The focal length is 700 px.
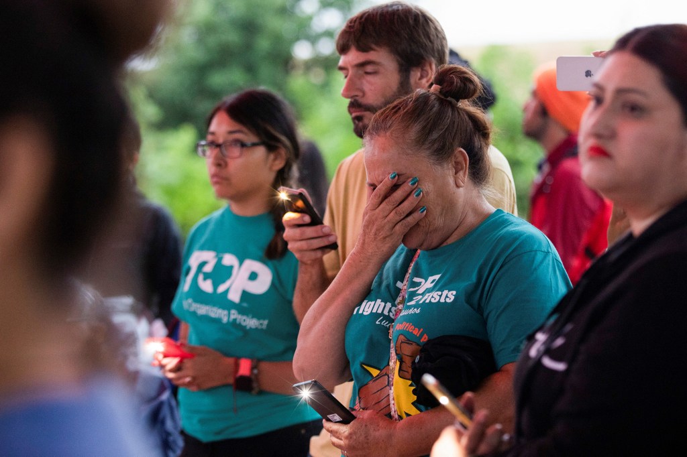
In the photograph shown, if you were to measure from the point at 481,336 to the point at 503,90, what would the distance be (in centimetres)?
731

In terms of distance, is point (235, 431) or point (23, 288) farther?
point (235, 431)

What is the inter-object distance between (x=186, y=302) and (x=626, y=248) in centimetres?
192

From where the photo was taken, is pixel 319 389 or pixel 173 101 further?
pixel 173 101

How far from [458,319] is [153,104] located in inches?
473

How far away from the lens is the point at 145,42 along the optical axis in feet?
2.54

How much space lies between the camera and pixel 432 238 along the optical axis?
181 cm

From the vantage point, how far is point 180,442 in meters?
3.21

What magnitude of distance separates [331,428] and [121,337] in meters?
0.76

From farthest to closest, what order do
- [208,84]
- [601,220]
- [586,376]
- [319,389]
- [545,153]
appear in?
[208,84], [545,153], [601,220], [319,389], [586,376]

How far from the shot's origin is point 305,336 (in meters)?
1.98

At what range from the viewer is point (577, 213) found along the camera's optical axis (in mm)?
3631

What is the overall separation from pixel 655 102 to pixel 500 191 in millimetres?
1017

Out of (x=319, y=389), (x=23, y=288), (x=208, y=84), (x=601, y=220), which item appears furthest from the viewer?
(x=208, y=84)

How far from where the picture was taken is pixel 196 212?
9133 millimetres

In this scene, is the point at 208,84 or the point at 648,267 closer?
the point at 648,267

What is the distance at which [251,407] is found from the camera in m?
2.60

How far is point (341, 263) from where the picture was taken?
2.51 meters

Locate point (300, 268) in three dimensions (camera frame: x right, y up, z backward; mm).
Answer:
(-150, -138, -2428)

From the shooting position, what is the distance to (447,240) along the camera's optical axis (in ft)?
5.92

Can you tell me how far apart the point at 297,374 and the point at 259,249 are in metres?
0.76

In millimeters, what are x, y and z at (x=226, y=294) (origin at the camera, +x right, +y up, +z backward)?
(-438, -247, -2625)

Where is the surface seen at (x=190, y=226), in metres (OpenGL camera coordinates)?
(-1.96, 0.03, -9.02)
